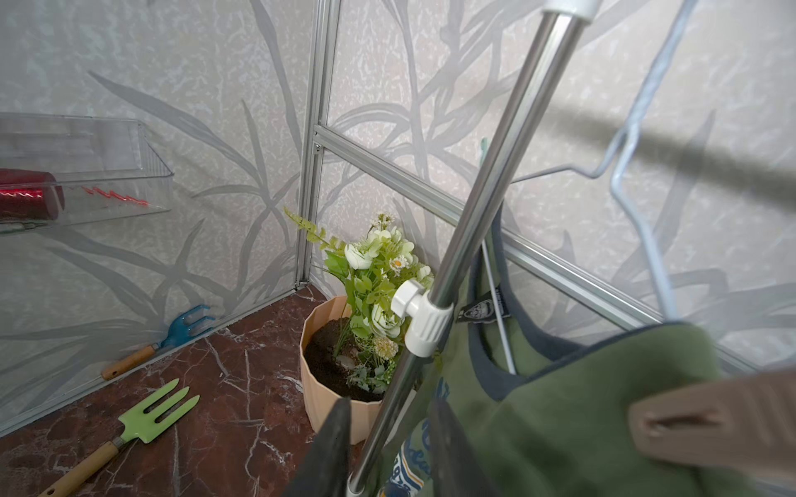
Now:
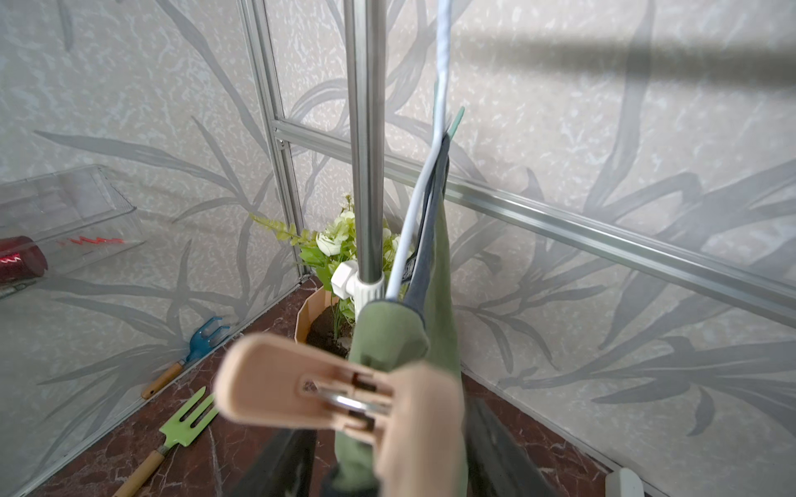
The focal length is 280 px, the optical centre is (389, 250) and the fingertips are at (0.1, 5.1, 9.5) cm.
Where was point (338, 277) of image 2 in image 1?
[403, 295]
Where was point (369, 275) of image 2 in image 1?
[441, 302]
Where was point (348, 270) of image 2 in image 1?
[413, 290]
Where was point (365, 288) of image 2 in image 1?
[436, 312]
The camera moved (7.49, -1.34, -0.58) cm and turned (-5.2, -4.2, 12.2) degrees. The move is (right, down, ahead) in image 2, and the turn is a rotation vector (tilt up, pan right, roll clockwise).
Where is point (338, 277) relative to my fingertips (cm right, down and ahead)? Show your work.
In image 1: (403, 295)
Lens distortion: small
Corrected for the turn = (403, 295) rotated by (5.2, 4.2, -12.2) degrees = (430, 264)
Parallax in x = 430 - 338 = 92 px
Pixels from centre = 430 - 389 = 41 px
Depth = (focal length × move right - pixels from centre × move ahead) / parallax = (280 × 7.49 - 41 × (-0.58)) / 92 = (2097.2 - (-23.78)) / 92 = 2120.98 / 92 = 23.1 cm
Right of the camera ≈ -4.1 cm
Down from the camera ≈ 2.0 cm
Offset = (right, down, depth) - fingertips = (-4.1, 2.0, 23.1) - (0.1, 5.1, 9.5) = (-4.2, -3.1, 13.6) cm
Is that point where the fingertips would close? no
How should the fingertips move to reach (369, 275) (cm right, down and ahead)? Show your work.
In image 1: (441, 302)
Lens distortion: small
Corrected for the turn = (441, 302) rotated by (5.2, 4.2, -12.2) degrees = (469, 263)
Parallax in x = 469 - 369 = 100 px
Pixels from centre = 469 - 389 = 80 px
Depth = (focal length × move right - pixels from centre × move ahead) / parallax = (280 × 7.49 - 80 × (-0.58)) / 100 = (2097.2 - (-46.4)) / 100 = 2143.6 / 100 = 21.4 cm
Right of the camera = (x - centre x) × depth / focal length = (369 - 389) × 21.4 / 280 = -1.5 cm
Down from the camera = (y - centre y) × depth / focal length = (275 - 250) × 21.4 / 280 = 1.9 cm
Offset = (right, down, depth) - fingertips = (-1.5, 1.9, 21.4) - (0.1, 5.1, 9.5) = (-1.6, -3.2, 11.9) cm
Is that point where the fingertips would close? no
